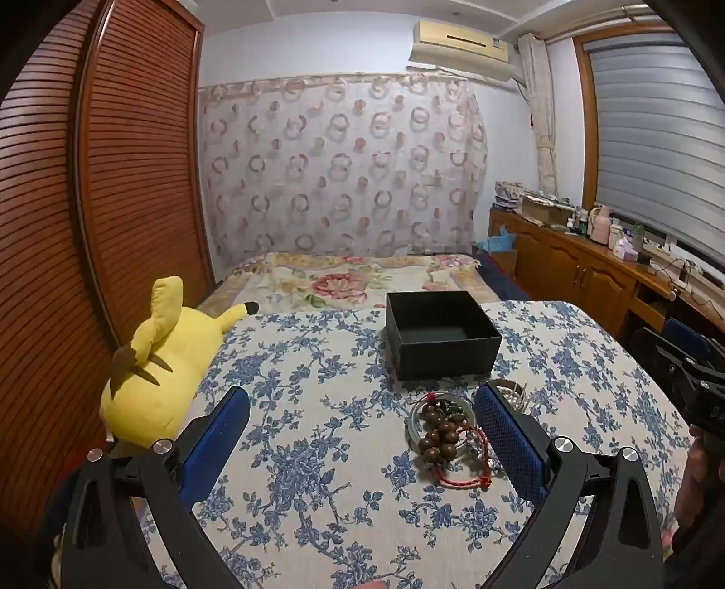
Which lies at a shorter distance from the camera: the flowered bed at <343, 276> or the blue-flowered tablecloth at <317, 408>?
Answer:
The blue-flowered tablecloth.
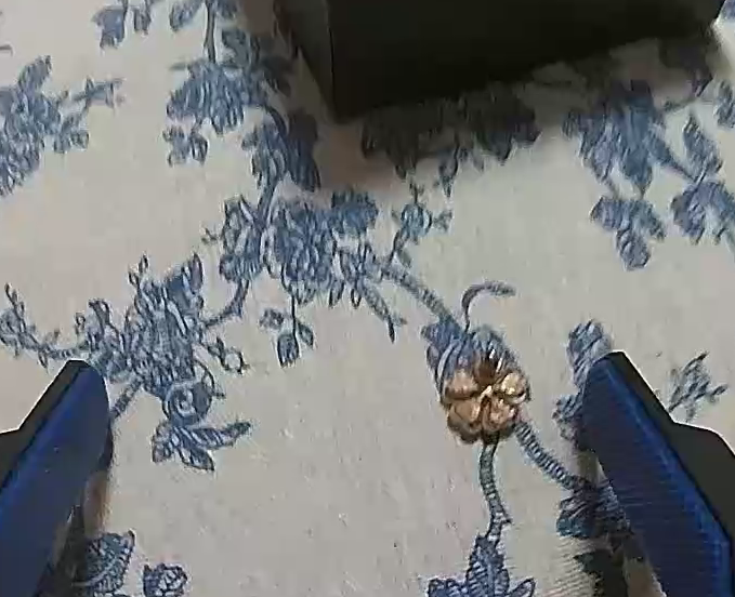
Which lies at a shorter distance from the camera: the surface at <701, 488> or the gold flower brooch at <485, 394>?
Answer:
The surface at <701, 488>.
